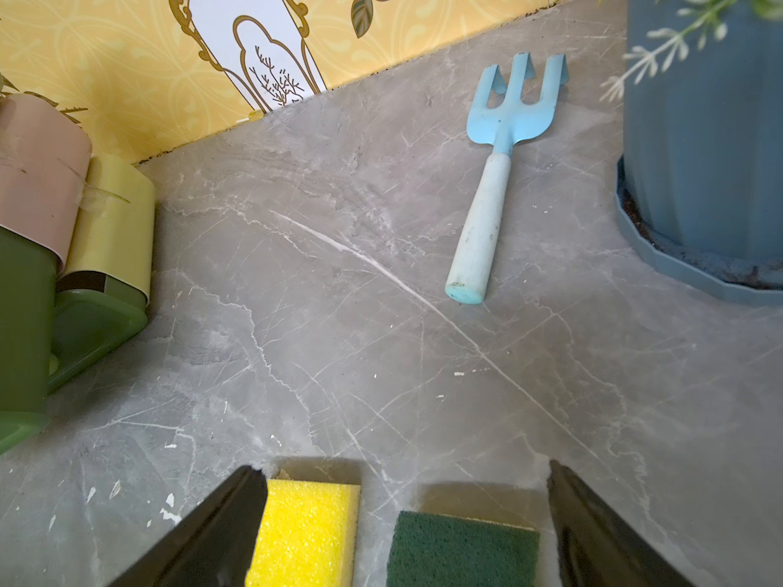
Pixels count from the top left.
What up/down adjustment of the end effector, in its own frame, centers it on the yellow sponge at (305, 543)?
Down: 108 mm
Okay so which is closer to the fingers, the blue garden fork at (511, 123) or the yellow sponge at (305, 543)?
The yellow sponge
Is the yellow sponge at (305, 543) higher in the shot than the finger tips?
No
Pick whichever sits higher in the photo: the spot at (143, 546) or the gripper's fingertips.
The gripper's fingertips
